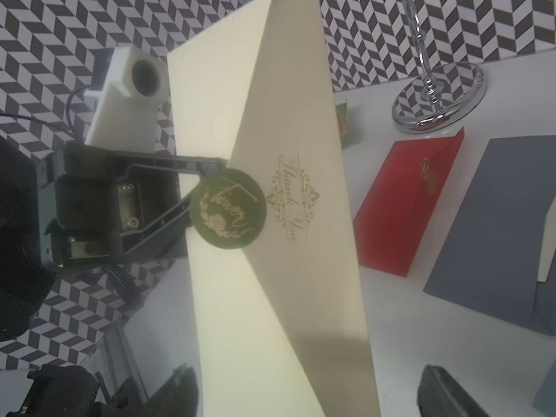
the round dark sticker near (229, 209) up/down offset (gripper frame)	Up 0.032 m.
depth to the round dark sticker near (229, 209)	0.124 m.
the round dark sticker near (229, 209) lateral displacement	Left 0.027 m.
